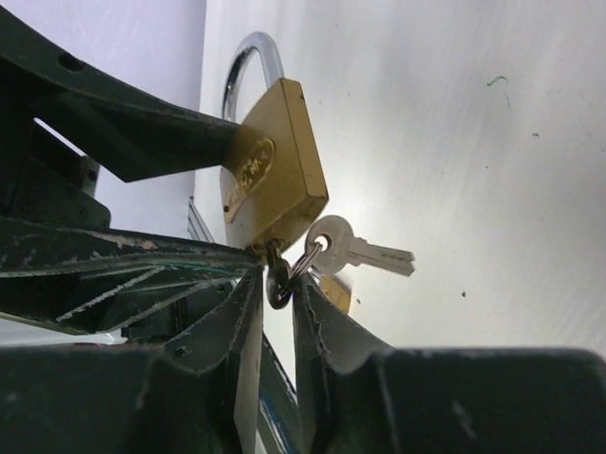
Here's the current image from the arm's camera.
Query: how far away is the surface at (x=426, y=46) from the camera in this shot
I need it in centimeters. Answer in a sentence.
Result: I'd estimate 23.1 cm.
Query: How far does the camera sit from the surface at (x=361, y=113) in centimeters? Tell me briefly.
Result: Roughly 28.9 cm from the viewpoint.
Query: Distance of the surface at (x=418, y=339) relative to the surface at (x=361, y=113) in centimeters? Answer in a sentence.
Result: I get 15.5 cm.
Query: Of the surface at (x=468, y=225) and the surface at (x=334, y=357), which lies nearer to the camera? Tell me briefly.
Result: Should be the surface at (x=334, y=357).
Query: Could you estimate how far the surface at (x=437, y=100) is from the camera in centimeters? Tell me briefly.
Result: Maybe 22.6 cm.
